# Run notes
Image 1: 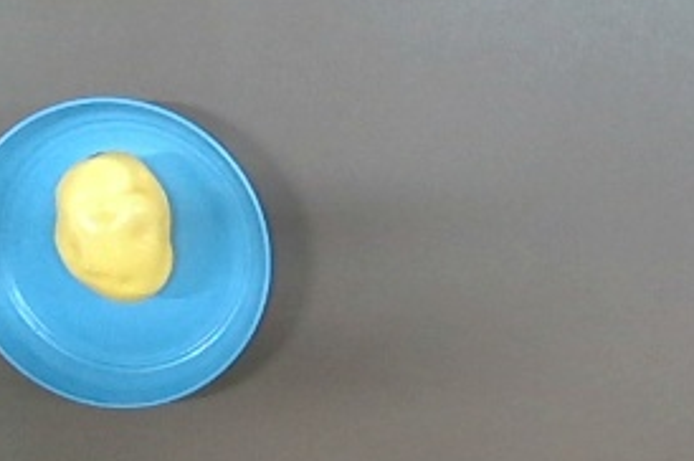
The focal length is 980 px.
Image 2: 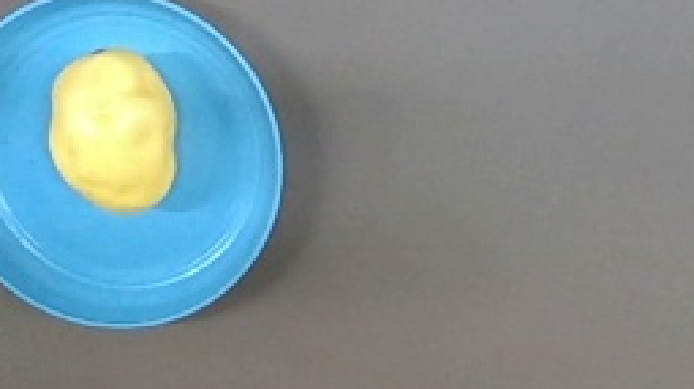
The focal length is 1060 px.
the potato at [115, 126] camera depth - 56.1 cm.
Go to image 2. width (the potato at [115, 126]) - 6.7 cm.
